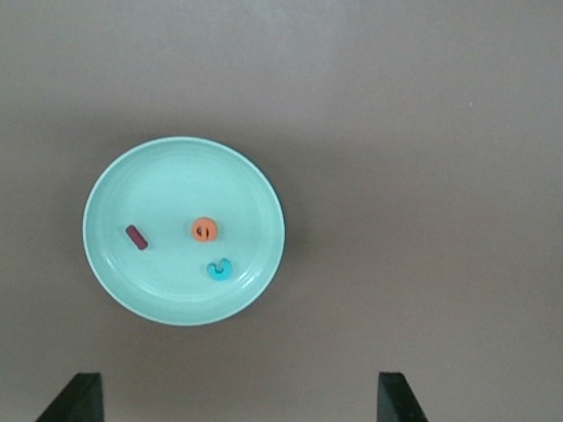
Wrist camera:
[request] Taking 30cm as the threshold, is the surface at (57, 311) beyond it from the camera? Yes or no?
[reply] yes
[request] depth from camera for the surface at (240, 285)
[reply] 54.3cm
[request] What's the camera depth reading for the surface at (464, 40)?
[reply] 50.0cm
